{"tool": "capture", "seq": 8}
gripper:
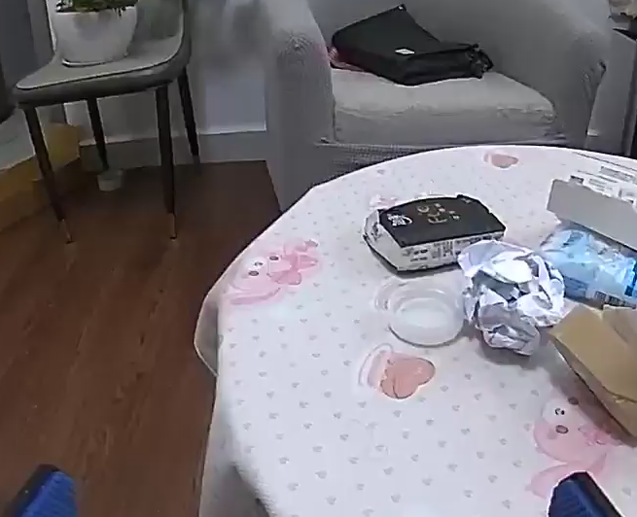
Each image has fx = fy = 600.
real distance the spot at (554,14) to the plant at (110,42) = 1.03 m
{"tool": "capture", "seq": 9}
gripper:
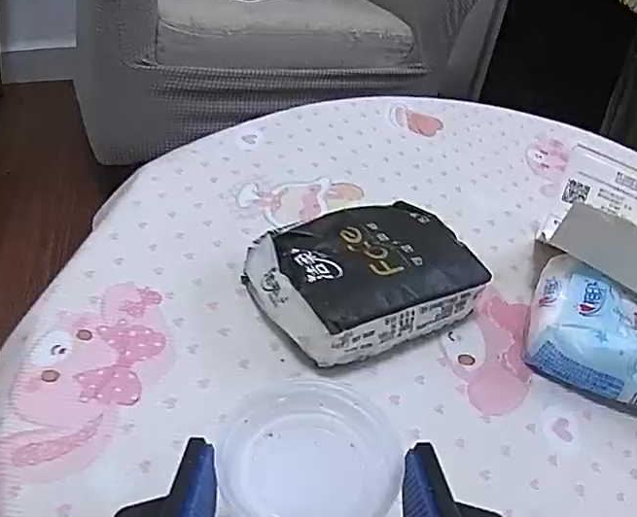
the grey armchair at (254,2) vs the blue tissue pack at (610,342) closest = The blue tissue pack
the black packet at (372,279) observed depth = 0.19 m
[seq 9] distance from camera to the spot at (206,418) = 0.17 m
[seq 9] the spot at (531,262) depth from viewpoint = 0.25 m
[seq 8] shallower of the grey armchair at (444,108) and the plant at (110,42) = The grey armchair
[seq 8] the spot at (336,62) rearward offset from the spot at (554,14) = 0.28 m
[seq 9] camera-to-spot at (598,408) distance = 0.19 m
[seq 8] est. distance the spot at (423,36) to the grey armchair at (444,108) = 0.38 m
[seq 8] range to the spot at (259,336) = 0.30 m
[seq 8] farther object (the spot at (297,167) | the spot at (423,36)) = The spot at (423,36)
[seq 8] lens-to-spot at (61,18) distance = 1.28 m
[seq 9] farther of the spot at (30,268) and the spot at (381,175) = The spot at (30,268)
